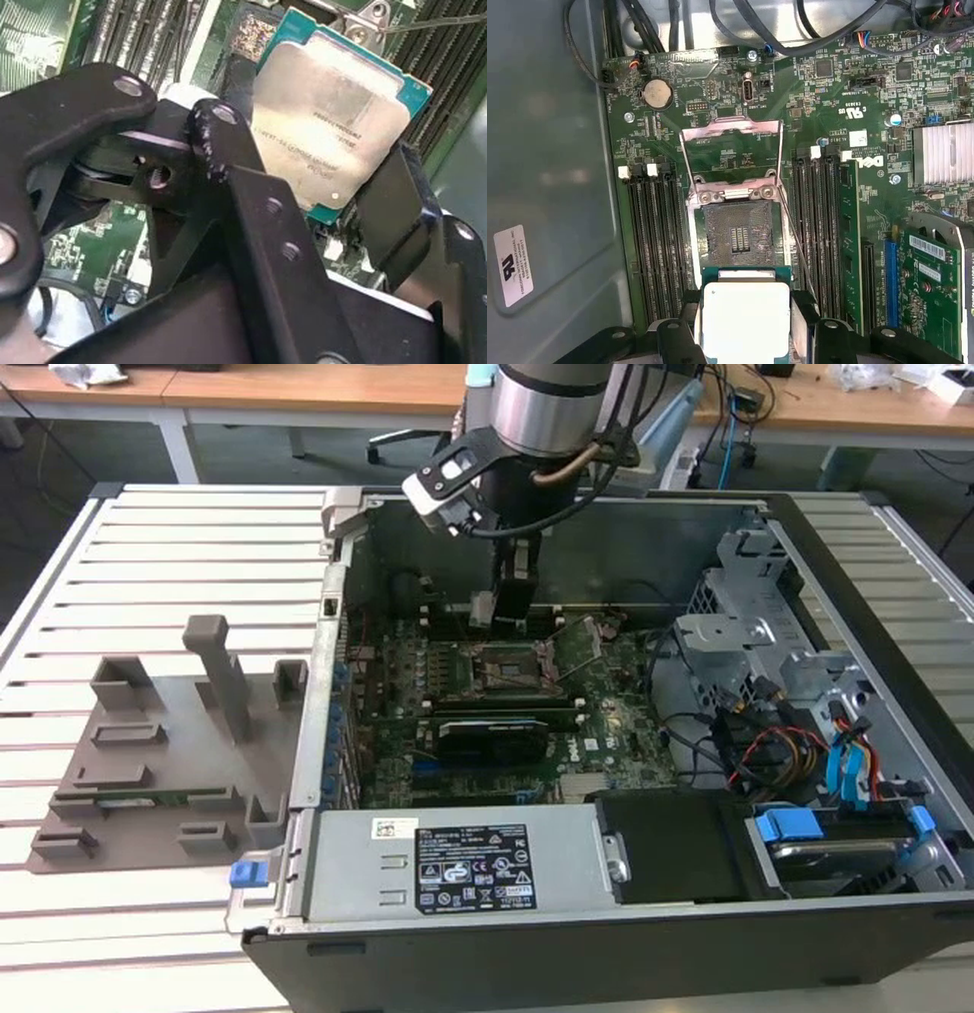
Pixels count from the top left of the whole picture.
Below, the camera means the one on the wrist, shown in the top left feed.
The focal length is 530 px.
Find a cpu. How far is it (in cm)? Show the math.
Position in the image: (335, 127)
Edges: (253, 81), (383, 160)
Size in pixels = √((383 - 253)² + (160 - 81)²) = 152 px
Actual size ≈ 4.4 cm
Depth = focal length × actual size / size in pixels = 530 × 4.4 / 152 = 15.3 cm
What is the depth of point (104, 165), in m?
0.102
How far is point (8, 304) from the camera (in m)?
0.059
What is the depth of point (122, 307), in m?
0.279
